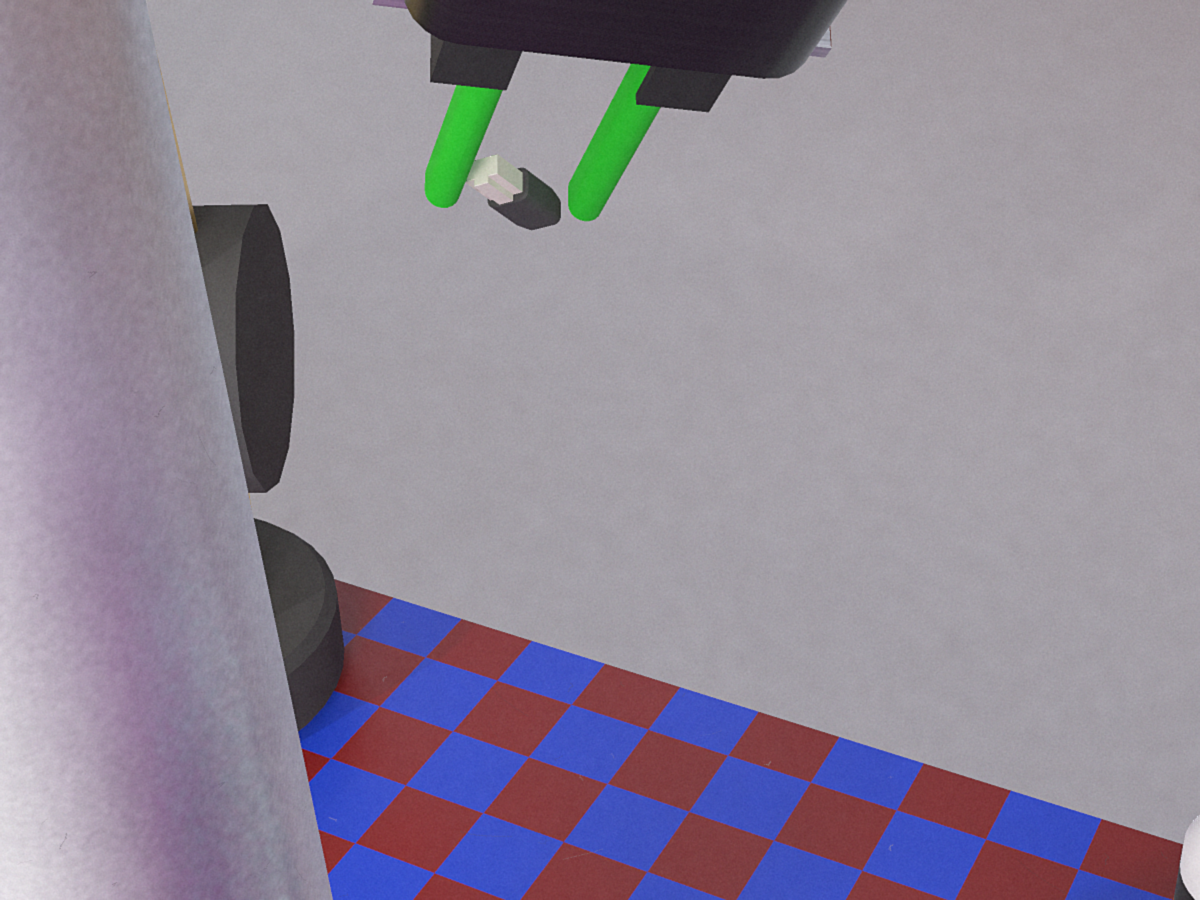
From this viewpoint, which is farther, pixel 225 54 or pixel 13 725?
pixel 225 54

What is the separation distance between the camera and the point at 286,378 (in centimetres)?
70.6

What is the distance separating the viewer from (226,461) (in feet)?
0.553

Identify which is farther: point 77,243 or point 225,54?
point 225,54

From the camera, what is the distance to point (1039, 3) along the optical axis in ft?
10.676

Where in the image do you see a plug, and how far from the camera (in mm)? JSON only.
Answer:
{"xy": [515, 193], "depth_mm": 610}

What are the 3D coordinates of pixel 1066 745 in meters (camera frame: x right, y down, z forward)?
(0.412, 0.261, 1.748)

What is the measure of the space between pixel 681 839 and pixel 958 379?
1.659 meters

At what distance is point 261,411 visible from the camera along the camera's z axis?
66.2 centimetres

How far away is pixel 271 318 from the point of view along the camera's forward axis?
68.1cm

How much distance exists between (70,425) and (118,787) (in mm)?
38

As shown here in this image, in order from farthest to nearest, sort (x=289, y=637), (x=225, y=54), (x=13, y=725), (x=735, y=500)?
(x=225, y=54), (x=735, y=500), (x=289, y=637), (x=13, y=725)

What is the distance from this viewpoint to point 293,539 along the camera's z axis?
766 mm

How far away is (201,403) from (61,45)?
3.7 cm

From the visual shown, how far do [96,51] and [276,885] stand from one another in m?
0.090

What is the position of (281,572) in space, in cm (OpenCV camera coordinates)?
(-12.0, 4.6, 74.9)

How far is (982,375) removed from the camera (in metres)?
2.278

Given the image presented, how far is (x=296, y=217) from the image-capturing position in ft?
8.791
